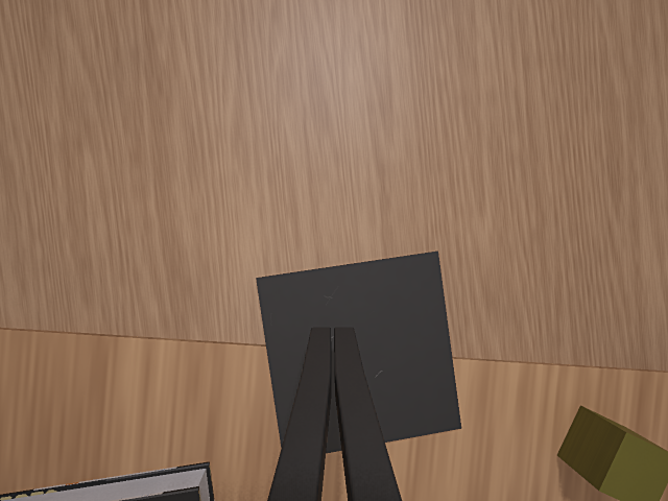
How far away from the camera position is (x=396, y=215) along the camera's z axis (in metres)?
0.165

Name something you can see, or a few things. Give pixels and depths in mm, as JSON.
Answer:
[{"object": "cube", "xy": [615, 458], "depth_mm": 146}, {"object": "tile", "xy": [386, 336], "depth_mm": 160}]

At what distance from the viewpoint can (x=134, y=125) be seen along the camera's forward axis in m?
0.155

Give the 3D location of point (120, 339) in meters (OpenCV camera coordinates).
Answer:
(-0.085, 0.036, 0.154)

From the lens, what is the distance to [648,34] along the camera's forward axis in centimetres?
17.2

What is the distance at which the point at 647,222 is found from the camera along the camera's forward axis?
0.570 ft

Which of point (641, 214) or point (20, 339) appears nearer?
point (20, 339)

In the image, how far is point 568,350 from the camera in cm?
17.2

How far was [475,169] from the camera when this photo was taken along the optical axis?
0.548 feet

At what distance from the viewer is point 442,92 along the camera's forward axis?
6.49 inches

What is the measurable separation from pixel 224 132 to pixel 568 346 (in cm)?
17.5

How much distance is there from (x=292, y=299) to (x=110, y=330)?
7.5cm

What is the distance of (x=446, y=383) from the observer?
0.163m

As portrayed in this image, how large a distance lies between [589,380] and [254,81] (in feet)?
0.633

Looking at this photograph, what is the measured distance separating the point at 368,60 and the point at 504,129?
6.6 centimetres

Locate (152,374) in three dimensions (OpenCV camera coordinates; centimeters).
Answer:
(-7.3, 5.0, 15.5)

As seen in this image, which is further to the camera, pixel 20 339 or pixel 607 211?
pixel 607 211
